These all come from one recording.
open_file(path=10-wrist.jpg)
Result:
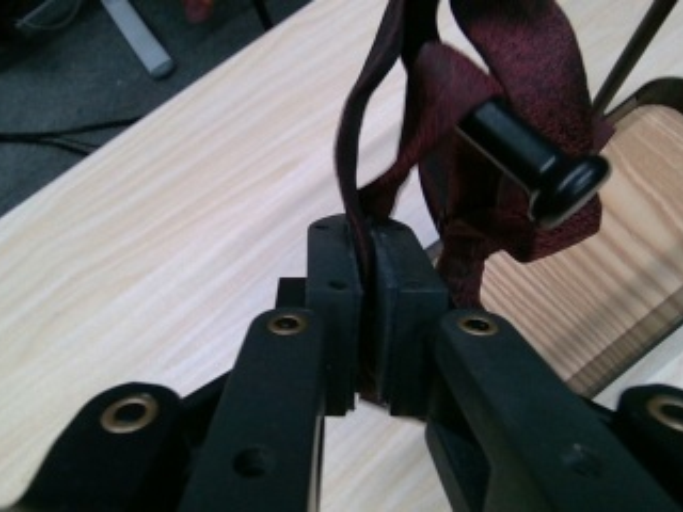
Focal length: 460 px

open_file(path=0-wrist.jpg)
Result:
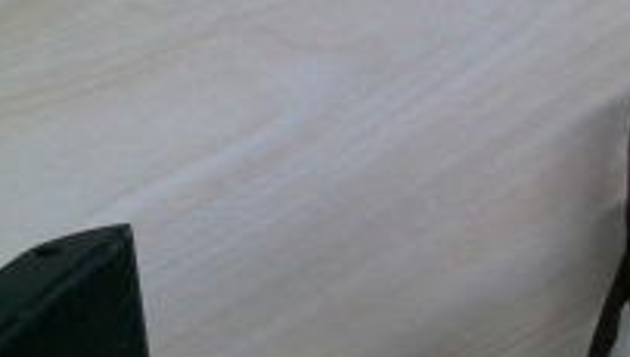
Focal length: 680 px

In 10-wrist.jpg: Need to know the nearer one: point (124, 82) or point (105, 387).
point (105, 387)

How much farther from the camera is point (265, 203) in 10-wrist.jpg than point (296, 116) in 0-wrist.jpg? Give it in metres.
0.13

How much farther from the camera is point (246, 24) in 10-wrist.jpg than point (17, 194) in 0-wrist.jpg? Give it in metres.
1.08

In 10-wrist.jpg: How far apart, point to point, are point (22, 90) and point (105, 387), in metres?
1.40

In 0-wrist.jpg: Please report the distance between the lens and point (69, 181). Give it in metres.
0.17

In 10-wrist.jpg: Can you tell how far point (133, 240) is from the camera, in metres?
0.30

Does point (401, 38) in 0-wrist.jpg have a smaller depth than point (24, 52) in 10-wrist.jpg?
Yes

